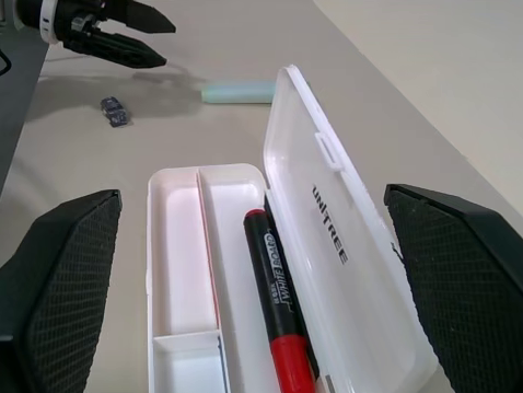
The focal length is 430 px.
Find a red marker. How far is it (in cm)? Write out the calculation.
Position in the image: (287, 342)
Edge pixels: (262, 312), (295, 305)
Size in pixels = sqrt((295 - 262)**2 + (312 - 305)**2) = 34 px
True size ~ 1.9 cm
Distance from the camera = focal length * true size / size in pixels = 430 * 1.9 / 34 = 24.0 cm
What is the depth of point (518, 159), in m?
0.359
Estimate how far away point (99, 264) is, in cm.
8.4
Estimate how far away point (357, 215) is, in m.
0.173
